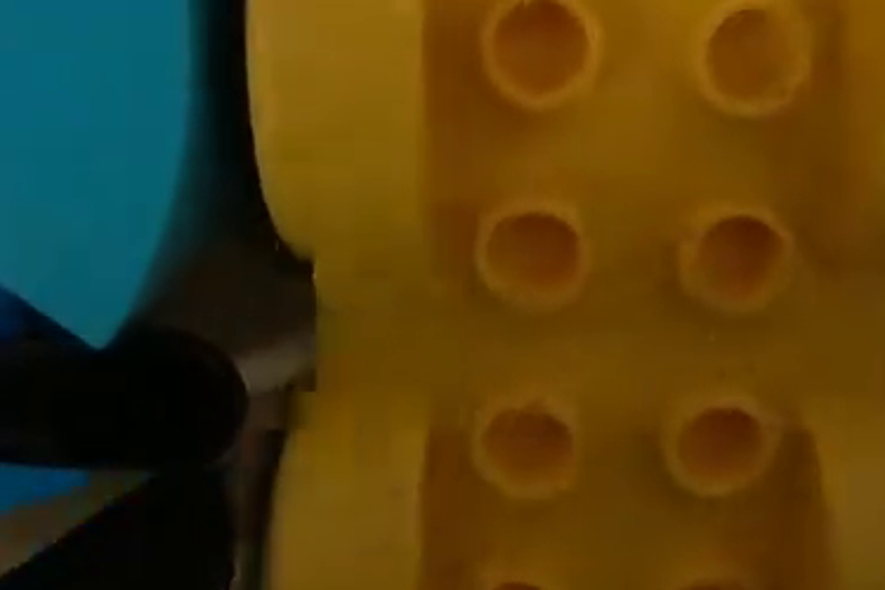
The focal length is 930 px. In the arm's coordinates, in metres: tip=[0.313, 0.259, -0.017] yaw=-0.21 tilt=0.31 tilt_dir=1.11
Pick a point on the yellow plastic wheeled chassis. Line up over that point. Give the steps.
Yellow plastic wheeled chassis: pixel (636, 152)
Spot straight below the gripper: (567, 508)
Offset right in the picture ~ 0.004 m
Offset up in the picture ~ 0.039 m
Picture right, in the arm's axes = (cos(yaw), sin(yaw)) = (cos(-0.21), sin(-0.21)) = (0.978, -0.208)
Picture up, in the arm's axes = (-sin(yaw), cos(yaw)) = (0.208, 0.978)
Move = offset right * picture right + offset up * picture up = 0.004 * (0.978, -0.208) + 0.039 * (0.208, 0.978) = (0.012, 0.037) m
Goal = tip + move = (0.313, 0.259) + (0.012, 0.037) = (0.325, 0.296) m
Distance to move = sqrt(0.012**2 + 0.037**2) = 0.039 m
Lined up to begin with (within 0.02 m)? 0.039 >= 0.02, so no
